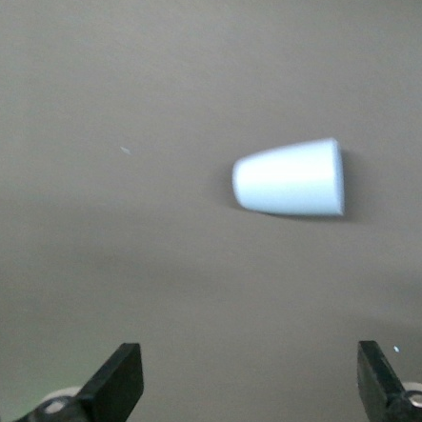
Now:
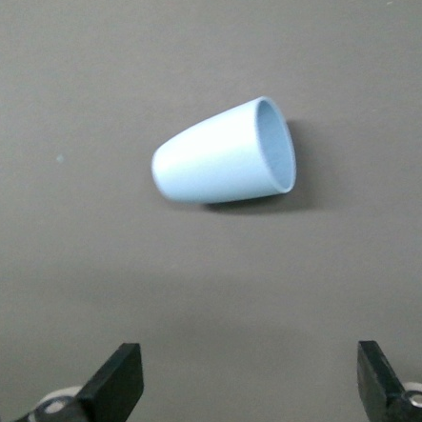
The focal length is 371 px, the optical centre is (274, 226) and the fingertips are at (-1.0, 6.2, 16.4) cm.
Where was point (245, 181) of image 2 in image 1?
[314, 203]
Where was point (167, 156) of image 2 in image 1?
[252, 175]
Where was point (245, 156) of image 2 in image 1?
[322, 188]
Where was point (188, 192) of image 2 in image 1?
[261, 204]
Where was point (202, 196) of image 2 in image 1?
[272, 208]
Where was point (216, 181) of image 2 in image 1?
[292, 200]
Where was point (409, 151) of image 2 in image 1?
out of view
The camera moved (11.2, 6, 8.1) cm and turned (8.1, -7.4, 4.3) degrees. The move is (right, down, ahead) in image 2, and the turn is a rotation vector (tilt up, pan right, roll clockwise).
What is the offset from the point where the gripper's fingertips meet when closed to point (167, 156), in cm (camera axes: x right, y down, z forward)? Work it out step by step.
Match in image 1: (252, 175)
Lens distortion: small
With the camera's turn undone = (252, 175) rotated by (-8.1, 7.4, -4.3) degrees = (298, 228)
Shift in x = 298 - 167 = 131 px
Pixels from centre = 298 - 274 = 24 px
Depth = (focal length * move right - pixels from centre * move ahead) / shift = (371 * 11.2 - 24 * 8.1) / 131 = (4155.2 - 194.4) / 131 = 3960.8 / 131 = 30.2 cm
Right of the camera = (x - centre x) * depth / focal length = (167 - 274) * 30.2 / 371 = -8.7 cm
Down from the camera = (y - centre y) * depth / focal length = (156 - 226) * 30.2 / 371 = -5.7 cm
From the fingertips = (right, down, depth) - fingertips = (-8.7, -5.7, 30.2) - (-1.0, 6.2, 16.4) = (-7.7, -11.9, 13.8) cm
Is that point where the fingertips would close? no
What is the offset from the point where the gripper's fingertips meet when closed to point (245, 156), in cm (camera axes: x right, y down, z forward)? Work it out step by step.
Match in image 1: (322, 188)
Lens distortion: small
With the camera's turn undone = (322, 188) rotated by (-8.1, 7.4, -4.3) degrees = (370, 235)
Shift in x = 370 - 245 = 125 px
Pixels from centre = 370 - 274 = 96 px
Depth = (focal length * move right - pixels from centre * move ahead) / shift = (371 * 11.2 - 96 * 8.1) / 125 = (4155.2 - 777.6) / 125 = 3377.6 / 125 = 27.0 cm
Right of the camera = (x - centre x) * depth / focal length = (245 - 274) * 27.0 / 371 = -2.1 cm
Down from the camera = (y - centre y) * depth / focal length = (156 - 226) * 27.0 / 371 = -5.1 cm
From the fingertips = (right, down, depth) - fingertips = (-2.1, -5.1, 27.0) - (-1.0, 6.2, 16.4) = (-1.1, -11.3, 10.6) cm
Is that point where the fingertips would close? no
